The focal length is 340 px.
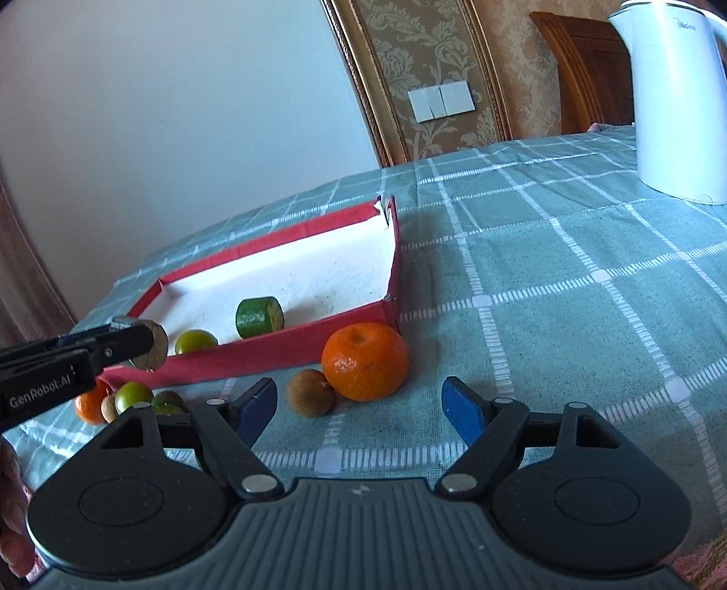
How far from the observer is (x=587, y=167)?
34.9cm

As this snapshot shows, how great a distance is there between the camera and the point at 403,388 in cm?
17.3

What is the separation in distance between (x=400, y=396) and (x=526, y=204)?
253mm

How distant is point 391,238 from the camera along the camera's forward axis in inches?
12.57

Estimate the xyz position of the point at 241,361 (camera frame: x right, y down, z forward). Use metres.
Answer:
(-0.077, 0.038, 0.210)

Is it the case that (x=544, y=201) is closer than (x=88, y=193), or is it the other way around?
(x=544, y=201)

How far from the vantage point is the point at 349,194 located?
525mm

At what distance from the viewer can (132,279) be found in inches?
23.79

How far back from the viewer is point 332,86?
0.741 m

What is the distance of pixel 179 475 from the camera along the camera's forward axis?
5.2cm

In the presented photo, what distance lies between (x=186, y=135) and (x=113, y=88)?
0.315 meters

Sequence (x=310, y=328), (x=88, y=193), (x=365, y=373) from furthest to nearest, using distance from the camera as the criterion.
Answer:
(x=88, y=193) → (x=310, y=328) → (x=365, y=373)

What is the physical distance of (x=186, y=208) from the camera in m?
0.853

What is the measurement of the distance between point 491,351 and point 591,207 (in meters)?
0.215

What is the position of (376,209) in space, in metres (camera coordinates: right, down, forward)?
(0.017, -0.094, 0.335)

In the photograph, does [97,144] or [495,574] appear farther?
[97,144]

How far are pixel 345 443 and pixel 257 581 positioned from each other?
4.91 inches

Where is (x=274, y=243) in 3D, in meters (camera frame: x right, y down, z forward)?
(-0.095, -0.065, 0.364)

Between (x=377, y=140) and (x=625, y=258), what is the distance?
2.288ft

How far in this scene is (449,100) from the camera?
2.423ft

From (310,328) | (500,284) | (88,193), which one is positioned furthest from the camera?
(88,193)

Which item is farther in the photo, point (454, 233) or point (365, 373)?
point (454, 233)

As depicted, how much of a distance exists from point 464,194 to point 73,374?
1.312 ft
